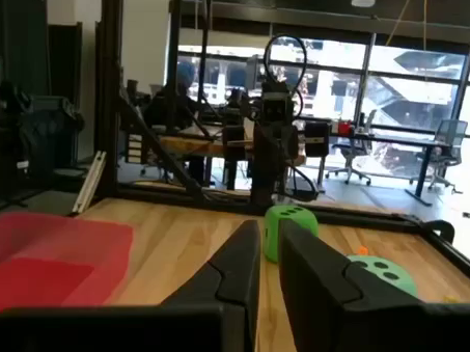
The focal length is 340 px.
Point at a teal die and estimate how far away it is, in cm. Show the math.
Location: (399, 276)
Edges: (358, 255), (416, 286)
Size in the image = √((416 - 358)² + (286 - 255)²) = 66 px
Physical size ≈ 7.6 cm
Depth = focal length · physical size / size in the image = 340 · 7.6 / 66 = 39.2 cm
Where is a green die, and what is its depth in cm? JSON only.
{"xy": [307, 218], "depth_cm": 54.7}
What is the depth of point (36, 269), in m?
0.456
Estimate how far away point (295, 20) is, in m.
4.076
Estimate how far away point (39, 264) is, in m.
0.467
